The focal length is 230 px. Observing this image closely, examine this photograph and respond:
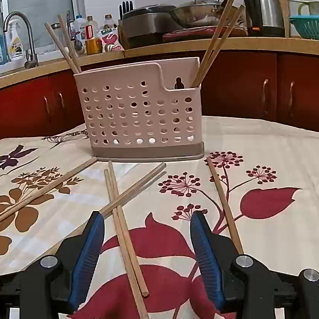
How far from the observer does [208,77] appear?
740 millimetres

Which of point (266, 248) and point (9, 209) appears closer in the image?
point (266, 248)

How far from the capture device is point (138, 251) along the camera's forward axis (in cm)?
20.0

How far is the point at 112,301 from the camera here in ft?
0.502

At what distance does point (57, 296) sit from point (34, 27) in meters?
1.754

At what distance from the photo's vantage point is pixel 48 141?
50.9 centimetres

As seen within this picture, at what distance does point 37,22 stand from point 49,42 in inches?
7.44

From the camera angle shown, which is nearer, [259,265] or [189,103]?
[259,265]

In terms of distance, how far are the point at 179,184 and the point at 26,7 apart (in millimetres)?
1697

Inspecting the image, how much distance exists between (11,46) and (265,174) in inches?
60.12

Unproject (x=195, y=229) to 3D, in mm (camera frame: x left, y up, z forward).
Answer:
(-18, -34, 110)

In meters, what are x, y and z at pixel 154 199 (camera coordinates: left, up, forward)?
(0.006, -0.047, 0.269)

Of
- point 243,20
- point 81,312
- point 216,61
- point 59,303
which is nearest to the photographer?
point 59,303

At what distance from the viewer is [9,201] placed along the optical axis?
29.1cm

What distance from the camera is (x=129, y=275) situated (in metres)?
0.171

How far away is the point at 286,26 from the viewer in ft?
2.763

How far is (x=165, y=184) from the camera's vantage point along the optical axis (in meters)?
0.297
